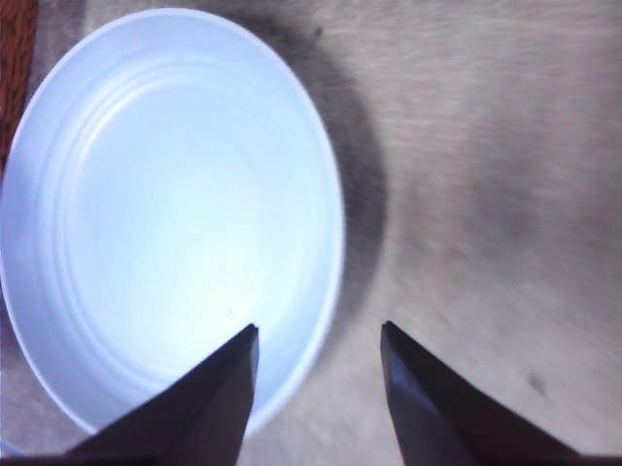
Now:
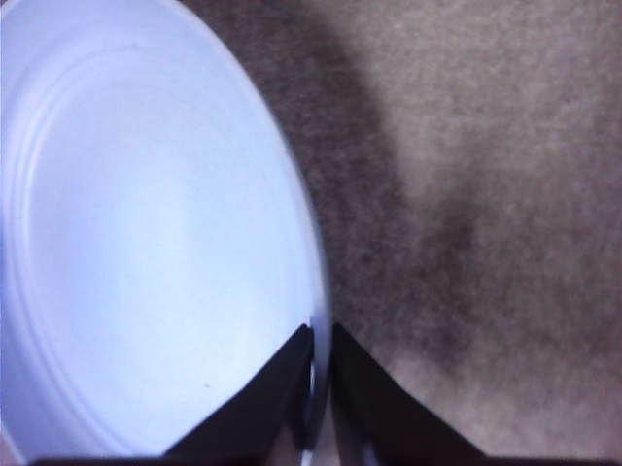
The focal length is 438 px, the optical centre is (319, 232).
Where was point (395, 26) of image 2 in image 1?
[373, 65]
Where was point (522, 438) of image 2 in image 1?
[444, 320]
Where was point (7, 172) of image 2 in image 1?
[60, 151]
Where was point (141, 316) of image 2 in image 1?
[169, 262]
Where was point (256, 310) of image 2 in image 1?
[267, 248]
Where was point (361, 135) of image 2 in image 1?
[349, 129]
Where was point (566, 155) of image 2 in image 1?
[469, 142]
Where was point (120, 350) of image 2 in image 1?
[146, 292]
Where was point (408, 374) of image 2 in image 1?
[373, 286]
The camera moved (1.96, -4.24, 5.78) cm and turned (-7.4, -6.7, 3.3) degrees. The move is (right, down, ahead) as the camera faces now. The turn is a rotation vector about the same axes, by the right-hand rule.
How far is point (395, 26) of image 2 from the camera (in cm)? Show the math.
Same point in image 1: (373, 65)
Lens distortion: small
Corrected for the turn = (373, 65) rotated by (7.4, 6.7, -3.3) degrees = (419, -13)
Parallax in y = -13 − 26 = -39 px
Pixels from centre = -13 − 232 = -245 px
Depth = (focal length × move down − pixels from centre × move ahead) ÷ parallax = (438 × (-4.24) − (-245) × 5.78) ÷ (-39) = (-1857.12 − (-1416.1)) ÷ (-39) = -441.02 ÷ (-39) = 11.3 cm
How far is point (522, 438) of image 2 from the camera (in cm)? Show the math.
Same point in image 1: (444, 320)
Lens distortion: small
Corrected for the turn = (444, 320) rotated by (7.4, 6.7, -3.3) degrees = (502, 256)
Parallax in y = 256 − 438 = -182 px
Pixels from centre = 256 − 232 = 24 px
Depth = (focal length × move down − pixels from centre × move ahead) ÷ parallax = (438 × (-4.24) − 24 × 5.78) ÷ (-182) = (-1857.12 − 138.72) ÷ (-182) = -1995.84 ÷ (-182) = 11.0 cm
